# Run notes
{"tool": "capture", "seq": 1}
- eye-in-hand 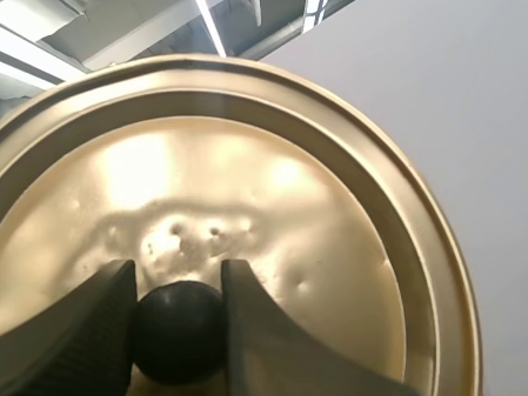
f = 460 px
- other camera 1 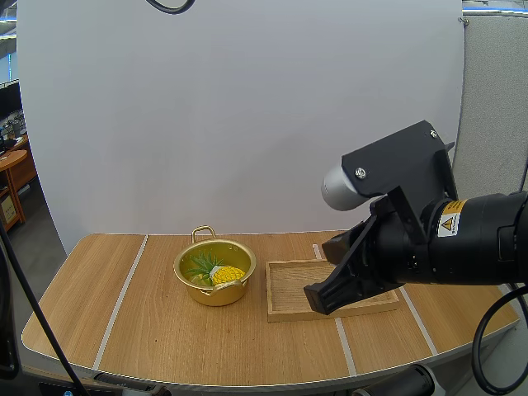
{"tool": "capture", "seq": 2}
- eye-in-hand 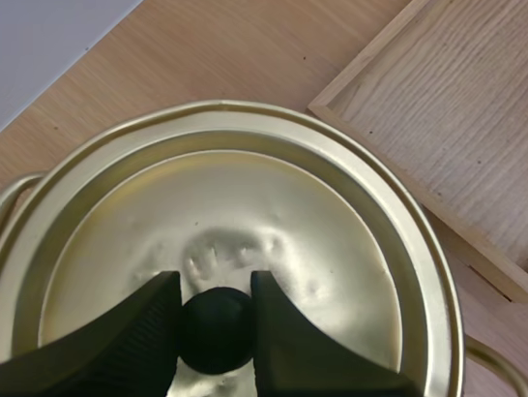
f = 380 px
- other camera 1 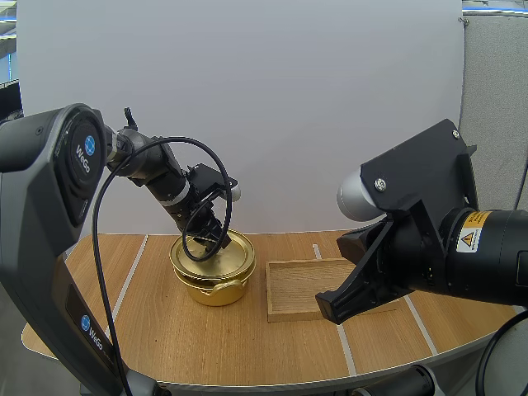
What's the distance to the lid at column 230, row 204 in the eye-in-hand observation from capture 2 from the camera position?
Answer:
~15 cm
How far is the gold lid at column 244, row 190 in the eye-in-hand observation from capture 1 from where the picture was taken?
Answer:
~14 cm
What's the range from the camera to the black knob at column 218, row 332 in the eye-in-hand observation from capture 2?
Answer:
~12 cm
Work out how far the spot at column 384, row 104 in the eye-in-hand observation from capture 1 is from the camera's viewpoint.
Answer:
~51 cm
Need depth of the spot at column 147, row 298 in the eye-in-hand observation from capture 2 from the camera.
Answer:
~10 cm
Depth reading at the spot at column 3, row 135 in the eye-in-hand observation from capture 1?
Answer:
~13 cm
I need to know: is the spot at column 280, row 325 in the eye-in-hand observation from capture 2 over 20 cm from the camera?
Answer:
nope
